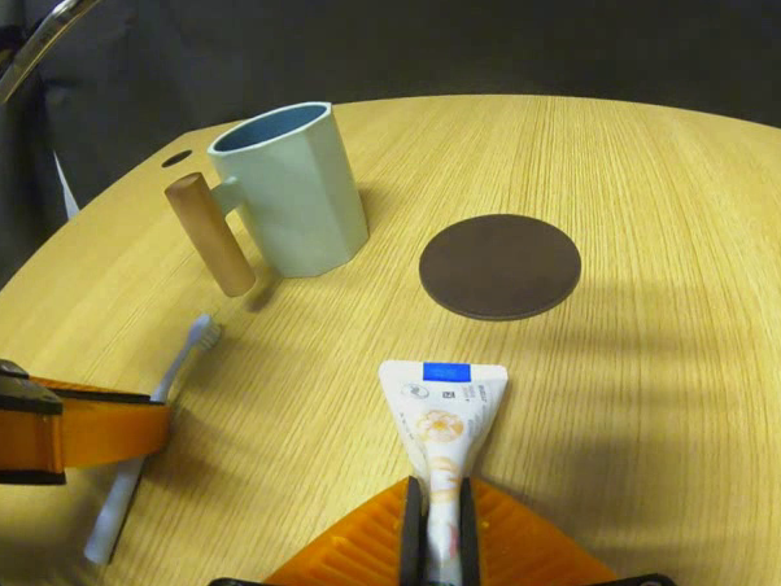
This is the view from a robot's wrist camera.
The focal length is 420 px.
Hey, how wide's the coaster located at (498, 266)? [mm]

It measures about 89 millimeters.

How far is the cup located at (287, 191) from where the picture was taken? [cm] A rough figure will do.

It's about 20 centimeters away.

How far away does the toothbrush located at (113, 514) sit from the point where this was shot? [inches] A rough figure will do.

5 inches, roughly.

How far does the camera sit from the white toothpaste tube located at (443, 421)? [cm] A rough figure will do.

Maybe 14 centimeters.

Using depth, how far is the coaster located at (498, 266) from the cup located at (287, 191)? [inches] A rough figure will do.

I get 5 inches.

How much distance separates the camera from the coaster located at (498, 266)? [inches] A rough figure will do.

The depth is 9 inches.

